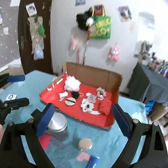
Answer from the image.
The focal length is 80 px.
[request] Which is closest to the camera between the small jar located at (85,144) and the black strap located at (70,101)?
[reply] small jar
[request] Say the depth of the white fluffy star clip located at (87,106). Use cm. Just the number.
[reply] 38.0
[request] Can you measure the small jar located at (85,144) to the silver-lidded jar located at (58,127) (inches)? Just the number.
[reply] 3.6
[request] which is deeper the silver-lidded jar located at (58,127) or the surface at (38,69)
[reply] surface at (38,69)
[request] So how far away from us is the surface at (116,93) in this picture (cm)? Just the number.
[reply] 42.2
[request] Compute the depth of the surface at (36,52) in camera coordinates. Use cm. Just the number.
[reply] 120.5
